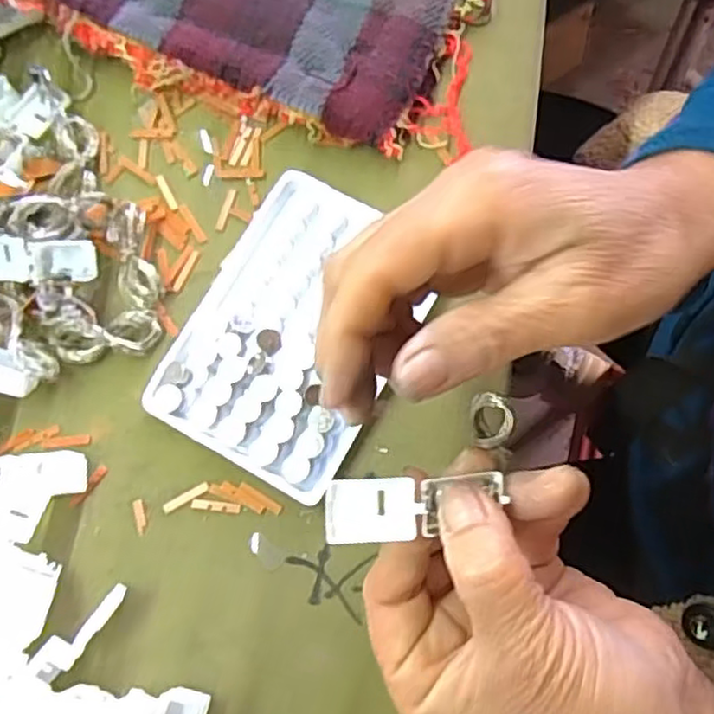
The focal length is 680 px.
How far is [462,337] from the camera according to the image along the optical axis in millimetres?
190

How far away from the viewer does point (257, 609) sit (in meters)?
0.292

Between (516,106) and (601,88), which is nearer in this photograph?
(516,106)

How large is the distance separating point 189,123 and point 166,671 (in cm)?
25.6

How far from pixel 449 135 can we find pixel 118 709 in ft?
0.947

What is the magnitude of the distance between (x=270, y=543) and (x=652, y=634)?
15.9 centimetres

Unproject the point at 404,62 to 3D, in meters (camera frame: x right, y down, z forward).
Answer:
(0.024, -0.139, 0.328)

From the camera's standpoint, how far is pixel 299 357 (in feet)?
1.012

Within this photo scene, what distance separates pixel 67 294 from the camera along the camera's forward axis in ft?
1.074

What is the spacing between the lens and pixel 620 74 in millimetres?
1154

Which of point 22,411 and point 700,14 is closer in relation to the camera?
point 22,411

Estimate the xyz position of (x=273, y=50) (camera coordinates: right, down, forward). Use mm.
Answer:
(-38, -147, 342)

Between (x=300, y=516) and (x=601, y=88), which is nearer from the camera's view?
(x=300, y=516)

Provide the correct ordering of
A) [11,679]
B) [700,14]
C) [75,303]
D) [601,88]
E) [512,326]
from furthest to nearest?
[601,88] → [700,14] → [75,303] → [11,679] → [512,326]

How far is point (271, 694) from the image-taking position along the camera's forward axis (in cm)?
28.2

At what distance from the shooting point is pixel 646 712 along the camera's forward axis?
0.598 ft

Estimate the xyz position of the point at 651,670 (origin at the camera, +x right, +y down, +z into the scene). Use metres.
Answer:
(0.088, 0.093, 0.192)

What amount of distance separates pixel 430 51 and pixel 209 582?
0.266 metres

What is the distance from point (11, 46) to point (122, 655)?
1.038 ft

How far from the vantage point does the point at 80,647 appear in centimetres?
28.2

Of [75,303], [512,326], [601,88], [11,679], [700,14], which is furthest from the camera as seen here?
[601,88]

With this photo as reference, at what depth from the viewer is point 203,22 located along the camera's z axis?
353 mm

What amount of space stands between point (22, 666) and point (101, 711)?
3.6 centimetres
